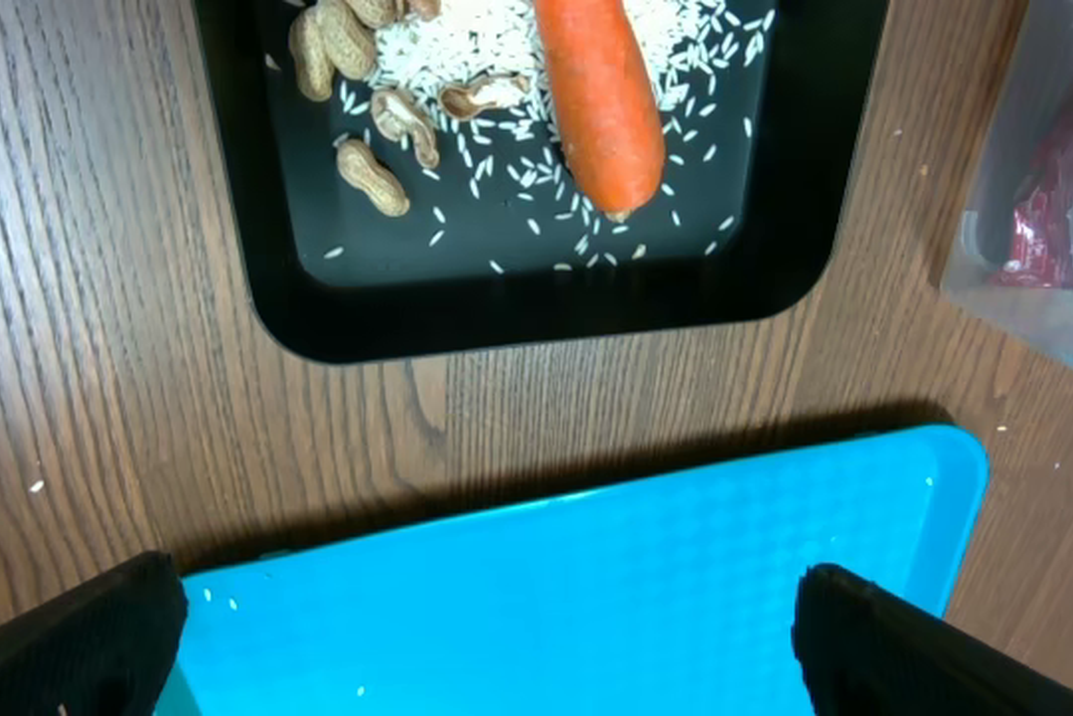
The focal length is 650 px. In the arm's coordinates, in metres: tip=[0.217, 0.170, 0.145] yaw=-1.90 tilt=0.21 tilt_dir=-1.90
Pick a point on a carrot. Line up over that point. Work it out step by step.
Carrot: at (599, 90)
Where the gripper would land: (399, 270)
Error right in the image: about 0.058 m
Error up in the image: about 0.061 m
Image right, in the arm's axes = (cos(yaw), sin(yaw)) = (cos(-1.90), sin(-1.90)) = (-0.323, -0.946)
Image up, in the arm's axes = (-sin(yaw), cos(yaw)) = (0.946, -0.323)
Move = error right * image right + error up * image up = 0.058 * (-0.323, -0.946) + 0.061 * (0.946, -0.323) = (0.039, -0.075) m
Target = tip + move = (0.217, 0.170) + (0.039, -0.075) = (0.256, 0.095) m
Length of the move = sqrt(0.039^2 + (-0.075)^2) = 0.085 m
Lined up before the move (within 0.02 m)? 0.085 >= 0.02, so no
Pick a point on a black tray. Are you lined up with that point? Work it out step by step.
Black tray: at (527, 299)
Where the gripper would land: (399, 270)
Error right in the image: about 0.043 m
Error up in the image: about -0.009 m
Image right, in the arm's axes = (cos(yaw), sin(yaw)) = (cos(-1.90), sin(-1.90)) = (-0.323, -0.946)
Image up, in the arm's axes = (-sin(yaw), cos(yaw)) = (0.946, -0.323)
Move = error right * image right + error up * image up = 0.043 * (-0.323, -0.946) + (-0.009) * (0.946, -0.323) = (-0.022, -0.038) m
Target = tip + move = (0.217, 0.170) + (-0.022, -0.038) = (0.195, 0.132) m
Length of the move = sqrt((-0.022)^2 + (-0.038)^2) = 0.044 m
Lined up (within 0.02 m)? 0.044 >= 0.02, so no
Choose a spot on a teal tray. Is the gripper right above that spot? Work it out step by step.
Teal tray: at (589, 577)
Where the gripper would land: (399, 270)
Error right in the image: about 0.083 m
Error up in the image: about -0.161 m
Image right, in the arm's axes = (cos(yaw), sin(yaw)) = (cos(-1.90), sin(-1.90)) = (-0.323, -0.946)
Image up, in the arm's axes = (-sin(yaw), cos(yaw)) = (0.946, -0.323)
Move = error right * image right + error up * image up = 0.083 * (-0.323, -0.946) + (-0.161) * (0.946, -0.323) = (-0.179, -0.027) m
Target = tip + move = (0.217, 0.170) + (-0.179, -0.027) = (0.038, 0.143) m
Length of the move = sqrt((-0.179)^2 + (-0.027)^2) = 0.181 m
Lined up (within 0.02 m)? 0.181 >= 0.02, so no
